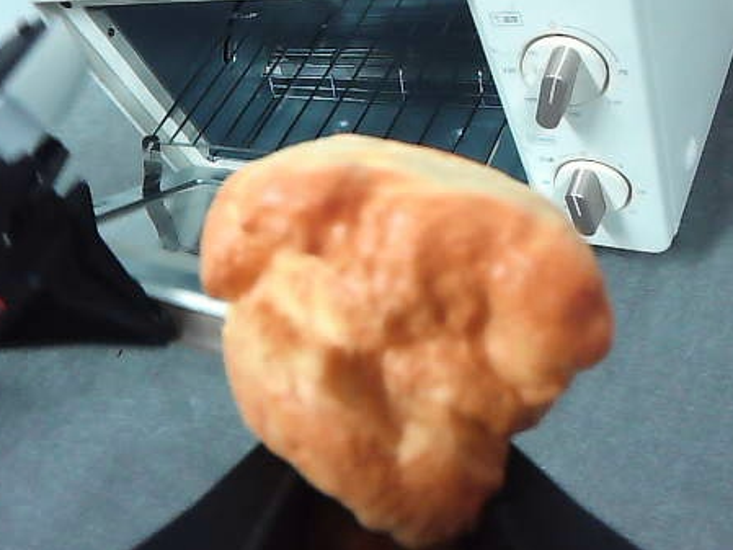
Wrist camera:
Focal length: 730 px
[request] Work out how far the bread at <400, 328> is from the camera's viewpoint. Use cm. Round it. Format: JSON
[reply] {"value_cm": 8}
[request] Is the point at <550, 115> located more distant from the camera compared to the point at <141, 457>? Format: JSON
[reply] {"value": false}
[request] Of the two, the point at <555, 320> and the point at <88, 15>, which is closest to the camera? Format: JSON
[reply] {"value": "point at <555, 320>"}
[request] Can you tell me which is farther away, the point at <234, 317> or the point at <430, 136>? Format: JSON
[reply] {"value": "point at <430, 136>"}
